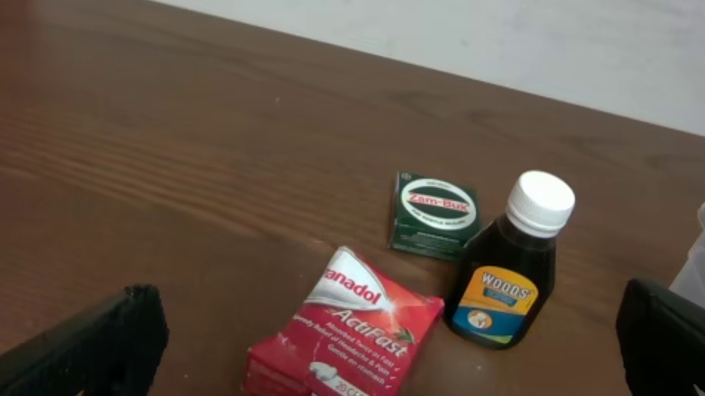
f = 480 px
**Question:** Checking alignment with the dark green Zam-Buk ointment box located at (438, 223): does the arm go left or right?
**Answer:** right

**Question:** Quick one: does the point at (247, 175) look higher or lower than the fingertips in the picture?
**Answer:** higher

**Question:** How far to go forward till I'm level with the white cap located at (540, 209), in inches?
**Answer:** ~4.8in

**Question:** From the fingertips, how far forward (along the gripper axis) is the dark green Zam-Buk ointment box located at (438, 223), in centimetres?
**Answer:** ~20.1cm

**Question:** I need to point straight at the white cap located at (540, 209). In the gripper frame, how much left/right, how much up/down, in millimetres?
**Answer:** right 78mm, then down 60mm

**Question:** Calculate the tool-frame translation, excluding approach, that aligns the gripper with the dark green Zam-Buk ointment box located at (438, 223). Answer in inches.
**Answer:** right 1.6in, then down 5.0in

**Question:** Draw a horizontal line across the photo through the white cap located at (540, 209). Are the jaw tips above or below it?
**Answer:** below

